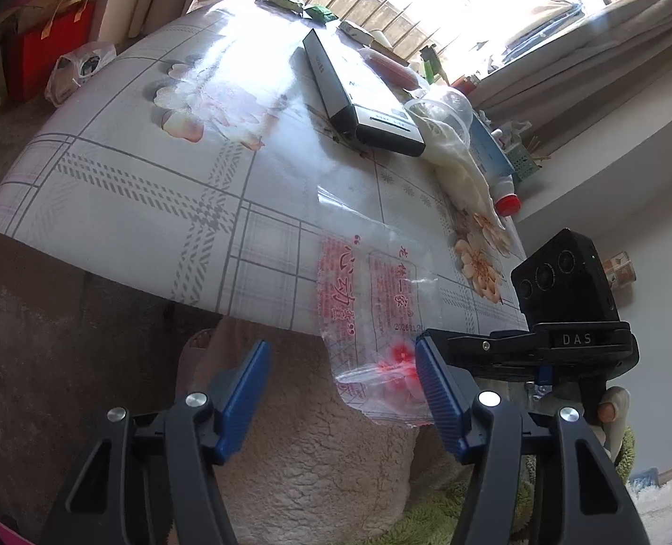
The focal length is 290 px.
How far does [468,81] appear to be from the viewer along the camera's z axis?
101.6cm

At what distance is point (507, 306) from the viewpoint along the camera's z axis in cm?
28.2

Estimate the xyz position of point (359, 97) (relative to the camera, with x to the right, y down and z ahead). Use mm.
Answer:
(20, -157, 228)

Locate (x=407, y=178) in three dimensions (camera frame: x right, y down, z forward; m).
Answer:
(0.068, -0.091, 0.264)

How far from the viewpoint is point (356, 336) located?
14.8cm

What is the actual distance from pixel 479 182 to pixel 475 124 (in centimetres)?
15.1

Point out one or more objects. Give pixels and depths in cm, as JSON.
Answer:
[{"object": "bag", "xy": [367, 302], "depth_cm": 16.3}, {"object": "table", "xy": [155, 194], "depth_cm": 11.1}]

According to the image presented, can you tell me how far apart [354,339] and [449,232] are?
0.564 ft

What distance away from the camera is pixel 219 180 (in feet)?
0.450

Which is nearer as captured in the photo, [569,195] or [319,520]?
[319,520]

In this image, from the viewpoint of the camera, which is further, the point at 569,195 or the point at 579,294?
the point at 569,195

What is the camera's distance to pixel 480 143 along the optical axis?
355mm

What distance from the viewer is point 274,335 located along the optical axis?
134 millimetres

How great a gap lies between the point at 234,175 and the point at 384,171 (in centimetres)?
14.3

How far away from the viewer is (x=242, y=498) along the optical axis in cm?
10.2

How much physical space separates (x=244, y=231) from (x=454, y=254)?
19.3cm

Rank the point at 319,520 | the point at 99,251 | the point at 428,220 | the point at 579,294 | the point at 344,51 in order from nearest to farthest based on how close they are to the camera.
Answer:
the point at 99,251 < the point at 319,520 < the point at 579,294 < the point at 428,220 < the point at 344,51

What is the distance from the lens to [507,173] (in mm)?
348
